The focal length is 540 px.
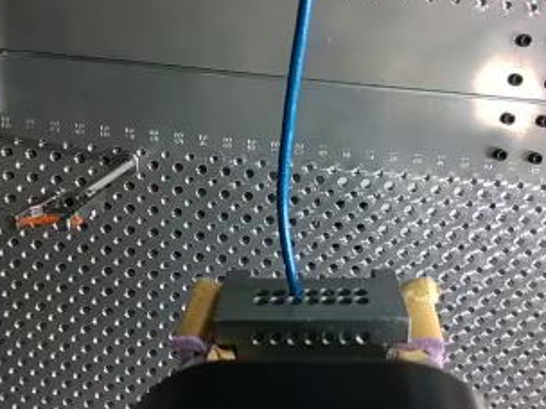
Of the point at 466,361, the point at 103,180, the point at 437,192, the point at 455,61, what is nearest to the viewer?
the point at 103,180

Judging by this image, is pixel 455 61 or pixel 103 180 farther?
pixel 455 61

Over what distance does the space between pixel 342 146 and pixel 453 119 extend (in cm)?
9.3

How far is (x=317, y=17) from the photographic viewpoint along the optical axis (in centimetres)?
42.2

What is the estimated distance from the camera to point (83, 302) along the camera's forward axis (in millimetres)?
498

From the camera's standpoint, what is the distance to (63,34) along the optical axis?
0.43 m

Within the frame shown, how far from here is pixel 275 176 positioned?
18.26 inches

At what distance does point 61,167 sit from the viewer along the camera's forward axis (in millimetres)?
464

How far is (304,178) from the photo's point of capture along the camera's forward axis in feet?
1.50

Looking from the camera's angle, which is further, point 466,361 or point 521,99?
point 466,361

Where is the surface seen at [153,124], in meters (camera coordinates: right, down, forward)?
(-0.097, -0.065, 0.451)

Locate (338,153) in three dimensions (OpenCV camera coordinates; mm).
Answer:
(55, -43, 450)

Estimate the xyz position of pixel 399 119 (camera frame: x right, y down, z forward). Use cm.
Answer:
(10.4, -7.0, 43.9)

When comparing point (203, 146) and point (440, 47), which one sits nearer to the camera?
point (440, 47)

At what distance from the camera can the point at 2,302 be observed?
1.645 ft

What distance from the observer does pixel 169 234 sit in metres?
0.48

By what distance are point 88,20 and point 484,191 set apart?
1.138 feet

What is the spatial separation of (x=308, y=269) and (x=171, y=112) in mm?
179

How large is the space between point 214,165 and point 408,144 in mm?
163

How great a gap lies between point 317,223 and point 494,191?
0.15 meters

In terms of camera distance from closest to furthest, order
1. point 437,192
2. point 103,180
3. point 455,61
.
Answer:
point 103,180, point 455,61, point 437,192

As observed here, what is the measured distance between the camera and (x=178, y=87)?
0.44 meters

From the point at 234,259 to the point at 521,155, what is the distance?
26.0 centimetres
